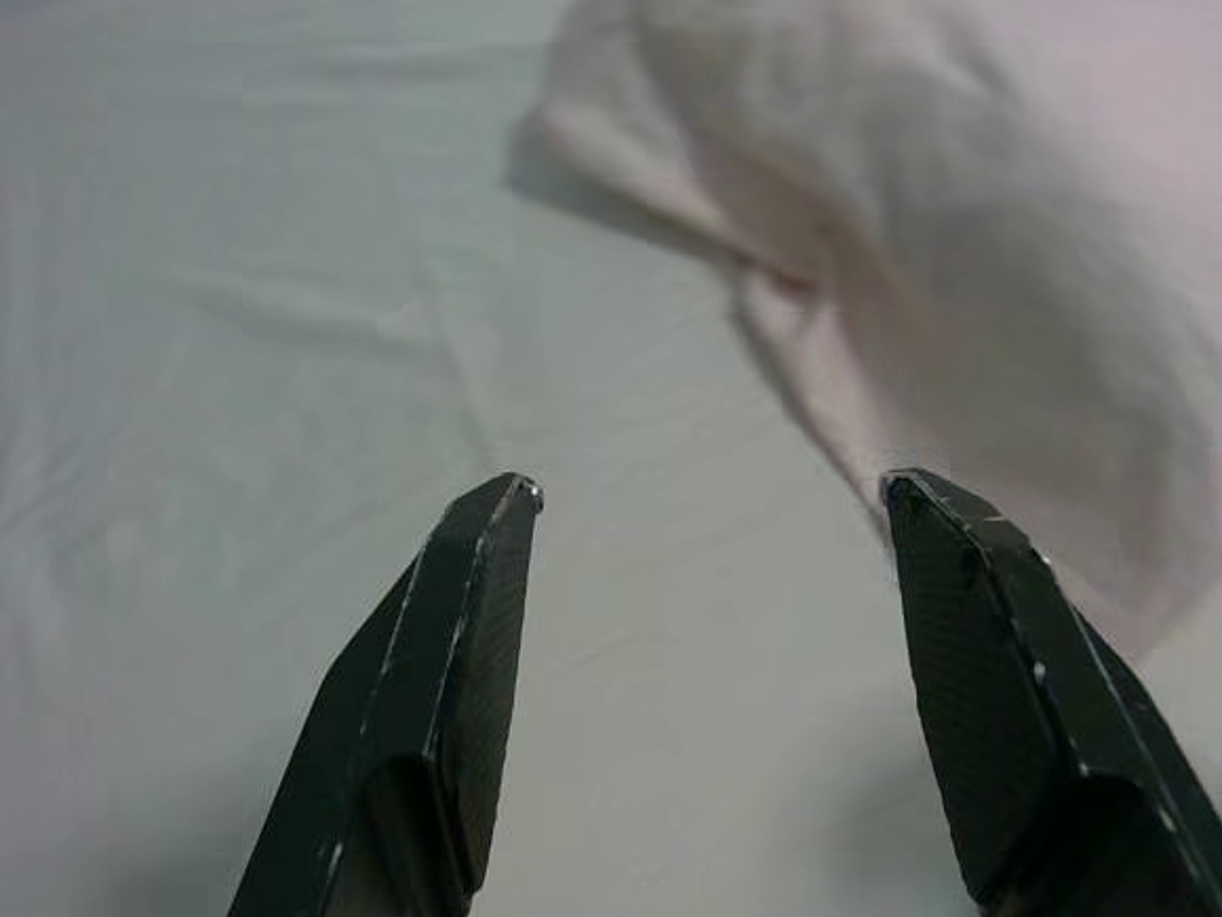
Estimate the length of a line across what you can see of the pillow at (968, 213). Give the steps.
Real span ~ 17.8 cm
Opposite edges: (794, 404), (1079, 94)
Span in pixels = sqrt((1079 - 794)**2 + (404 - 94)**2) = 421 px
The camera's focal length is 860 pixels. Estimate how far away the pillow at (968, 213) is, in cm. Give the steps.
Distance = focal length * real span / span in pixels = 860 * 17.8 / 421 = 36.4 cm
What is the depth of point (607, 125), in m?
0.48
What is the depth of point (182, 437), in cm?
47.7
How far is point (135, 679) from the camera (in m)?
0.40
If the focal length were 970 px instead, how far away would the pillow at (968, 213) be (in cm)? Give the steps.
Distance = focal length * real span / span in pixels = 970 * 17.8 / 421 = 41.0 cm
